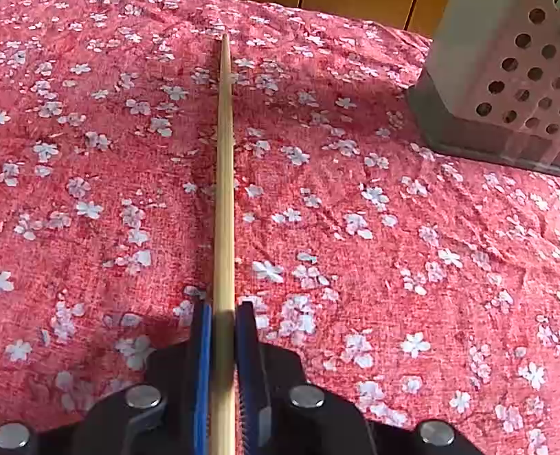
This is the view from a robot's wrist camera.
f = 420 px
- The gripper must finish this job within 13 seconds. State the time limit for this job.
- 13 seconds
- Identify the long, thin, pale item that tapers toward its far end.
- It looks like a wooden stick, such as a chopstick.
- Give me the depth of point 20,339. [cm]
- ~11.0 cm
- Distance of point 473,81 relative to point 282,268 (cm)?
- ~12.7 cm
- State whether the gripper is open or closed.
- The gripper is closed around the object between its jaws.
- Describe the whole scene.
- A black gripper holds a slender wooden stick above a reddish-pink cloth printed with small pale flowers. A grey container with round holes in its side stands at the upper right, and a strip of brown wood shows at the top edge.
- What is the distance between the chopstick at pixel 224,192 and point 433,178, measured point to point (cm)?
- ~10.3 cm
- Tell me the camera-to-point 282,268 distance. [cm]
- ~14.7 cm
